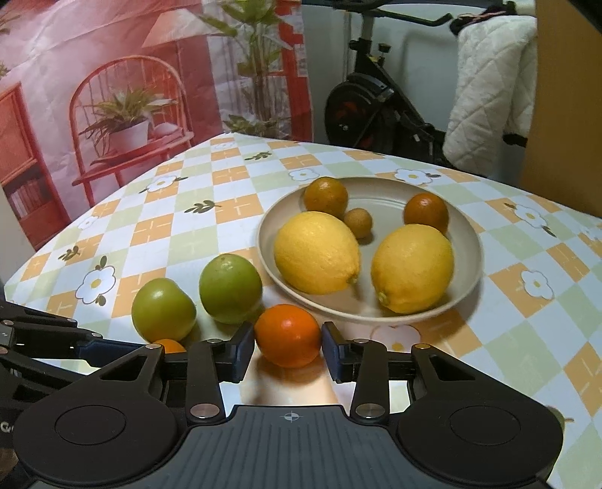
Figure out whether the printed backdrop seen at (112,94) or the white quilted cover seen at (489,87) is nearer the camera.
the white quilted cover
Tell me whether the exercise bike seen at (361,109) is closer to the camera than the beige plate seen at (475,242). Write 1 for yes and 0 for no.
0
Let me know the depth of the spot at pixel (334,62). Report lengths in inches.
50.1 in
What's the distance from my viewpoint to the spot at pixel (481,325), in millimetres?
171 mm
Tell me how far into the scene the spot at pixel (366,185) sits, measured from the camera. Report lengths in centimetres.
29.7 cm
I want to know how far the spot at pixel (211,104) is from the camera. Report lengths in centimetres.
85.7 cm
